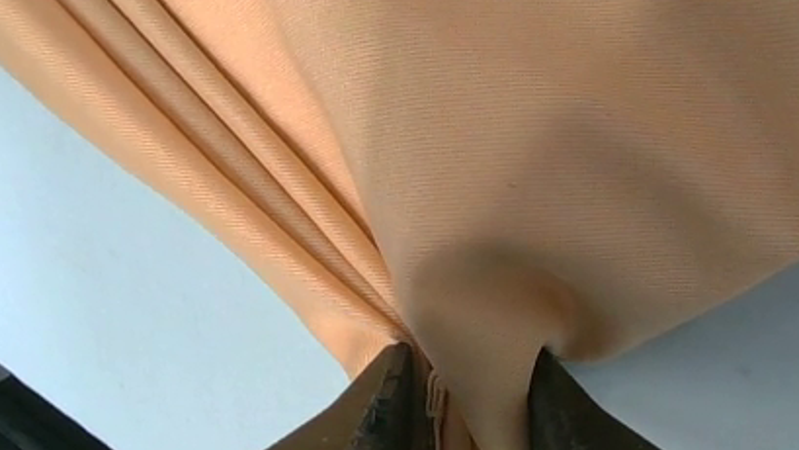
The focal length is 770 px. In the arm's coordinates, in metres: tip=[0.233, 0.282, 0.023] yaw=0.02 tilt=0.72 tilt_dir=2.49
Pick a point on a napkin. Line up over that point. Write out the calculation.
Napkin: at (622, 53)
Spot straight below the gripper: (483, 347)
Offset right in the image ~ 0.029 m
Offset up in the image ~ 0.061 m
Image right, in the arm's axes = (cos(yaw), sin(yaw)) = (cos(0.02), sin(0.02)) = (1.000, 0.020)
Image up, in the arm's axes = (-sin(yaw), cos(yaw)) = (-0.020, 1.000)
Move = offset right * image right + offset up * image up = 0.029 * (1.000, 0.020) + 0.061 * (-0.020, 1.000) = (0.028, 0.062) m
Goal = tip + move = (0.233, 0.282) + (0.028, 0.062) = (0.261, 0.344) m
Length of the move = sqrt(0.028**2 + 0.062**2) = 0.068 m
Already lined up (within 0.02 m)? 0.068 >= 0.02, so no
